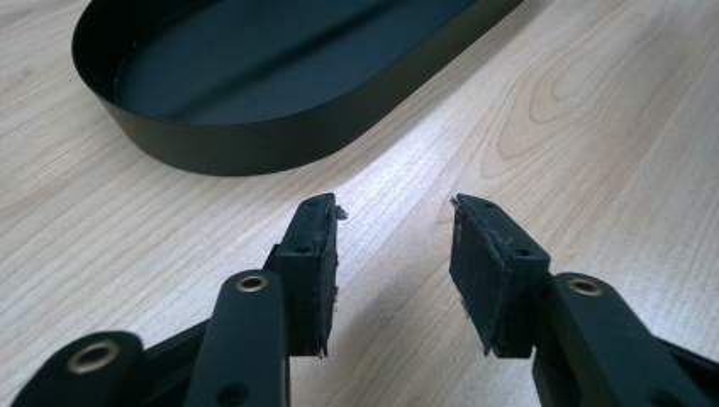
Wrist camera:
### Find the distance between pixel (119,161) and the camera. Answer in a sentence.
In camera coordinates, pixel (119,161) has a depth of 164 mm.

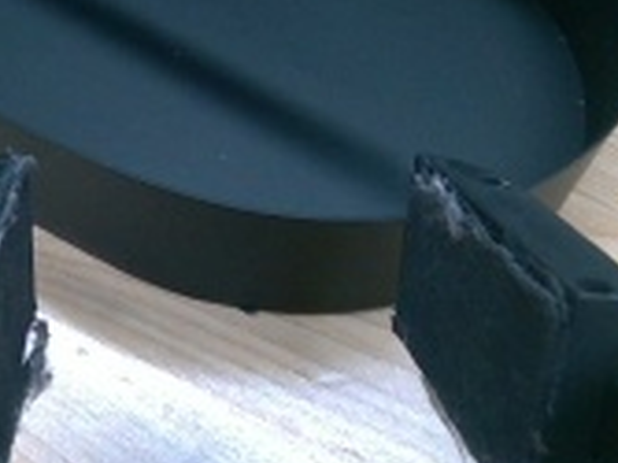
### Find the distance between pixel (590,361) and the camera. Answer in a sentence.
In camera coordinates, pixel (590,361) has a depth of 79 mm.

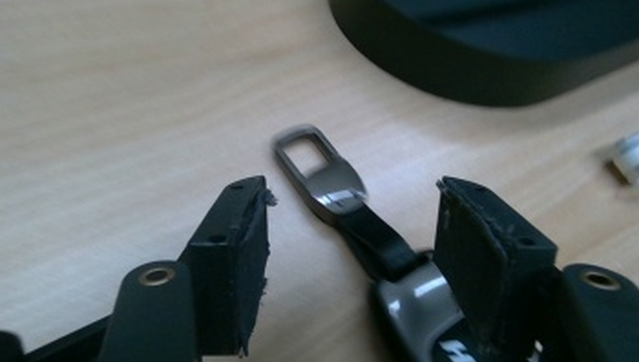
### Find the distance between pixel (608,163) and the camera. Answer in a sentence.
In camera coordinates, pixel (608,163) has a depth of 182 mm.

